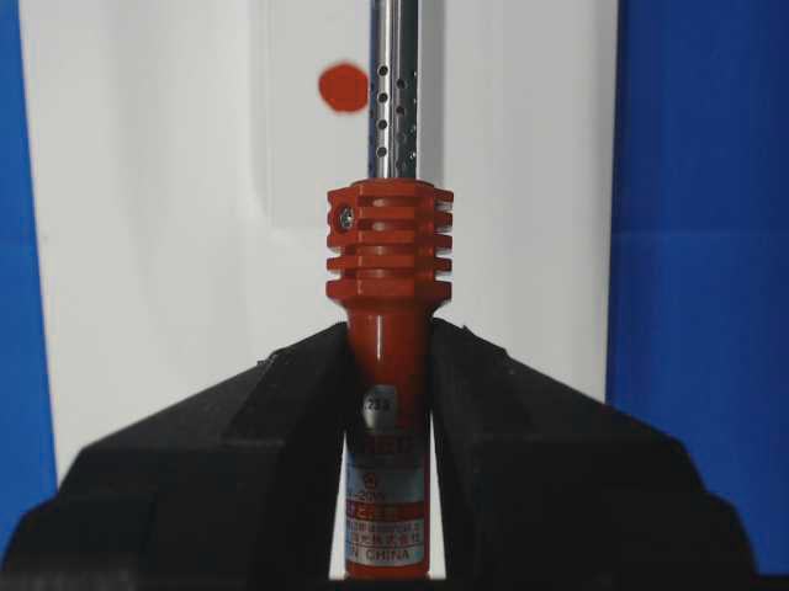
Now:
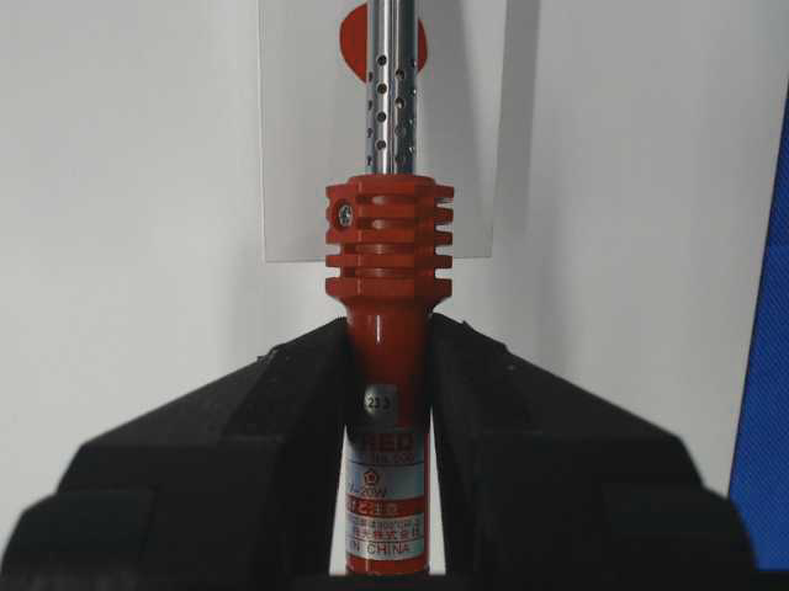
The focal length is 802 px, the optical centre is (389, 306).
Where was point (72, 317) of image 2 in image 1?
[135, 272]
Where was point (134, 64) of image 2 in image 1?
[186, 97]
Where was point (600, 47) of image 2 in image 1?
[498, 86]
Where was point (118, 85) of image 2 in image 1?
[175, 110]
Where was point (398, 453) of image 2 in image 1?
moved
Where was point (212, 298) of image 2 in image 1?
[235, 259]
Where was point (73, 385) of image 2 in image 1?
[134, 323]
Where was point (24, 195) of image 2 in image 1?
[107, 184]
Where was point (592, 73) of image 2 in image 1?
[493, 103]
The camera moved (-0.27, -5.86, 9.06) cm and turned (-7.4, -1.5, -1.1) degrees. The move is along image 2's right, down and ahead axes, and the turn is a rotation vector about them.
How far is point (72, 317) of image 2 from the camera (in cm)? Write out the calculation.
Match in image 1: (135, 272)
Lens distortion: small
Without the rotation = (135, 272) rotated by (7.4, 1.5, 1.1) degrees = (156, 163)
Shift in y = 163 - 317 = -154 px
Pixels from centre = 163 - 306 = -143 px
Depth = (focal length · move down - pixels from centre · move ahead) / shift = (802 · (-5.86) - (-143) · 9.06) / (-154) = (-4699.72 - (-1295.58)) / (-154) = -3404.14 / (-154) = 22.1 cm
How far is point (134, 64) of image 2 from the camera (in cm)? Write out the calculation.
Match in image 1: (186, 97)
Lens distortion: small
Without the rotation = (186, 97) rotated by (7.4, 1.5, 1.1) degrees = (205, -20)
Shift in y = -20 - 64 = -84 px
Pixels from centre = -20 - 306 = -326 px
Depth = (focal length · move down - pixels from centre · move ahead) / shift = (802 · (-5.86) - (-326) · 9.06) / (-84) = (-4699.72 - (-2953.56)) / (-84) = -1746.16 / (-84) = 20.8 cm
